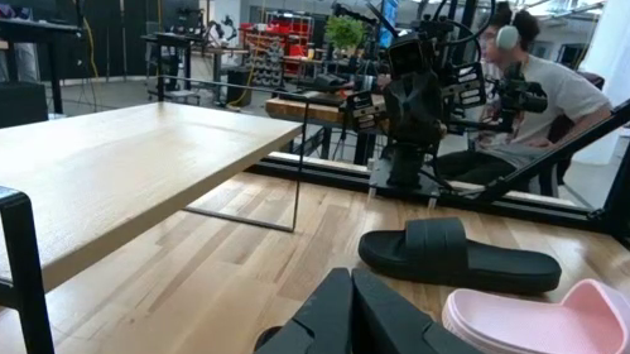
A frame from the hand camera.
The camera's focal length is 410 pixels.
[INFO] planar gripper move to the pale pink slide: Right by 24.2 cm, then down by 16.3 cm
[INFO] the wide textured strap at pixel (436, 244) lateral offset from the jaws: Right by 12.4 cm
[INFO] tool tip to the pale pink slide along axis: 21.1 cm
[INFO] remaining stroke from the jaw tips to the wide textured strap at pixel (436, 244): 34.2 cm
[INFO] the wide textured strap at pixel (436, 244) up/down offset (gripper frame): Down by 13.6 cm
